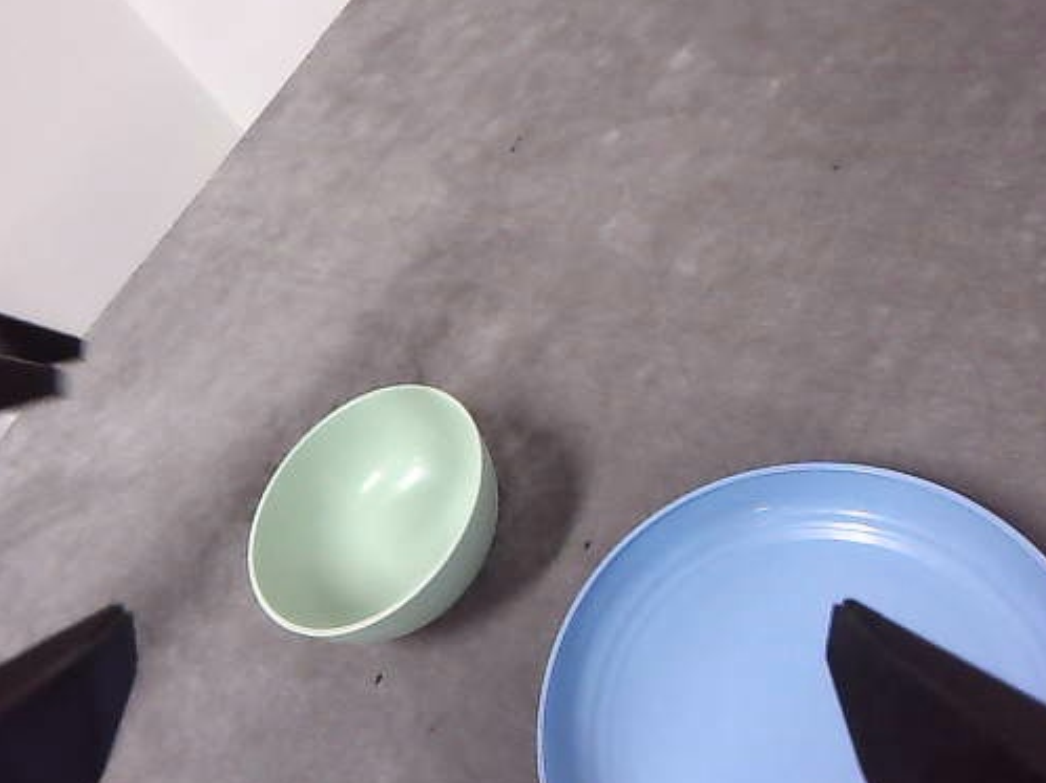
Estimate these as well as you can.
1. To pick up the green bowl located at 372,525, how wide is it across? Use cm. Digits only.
13.3
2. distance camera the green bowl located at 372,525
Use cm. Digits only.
51.8
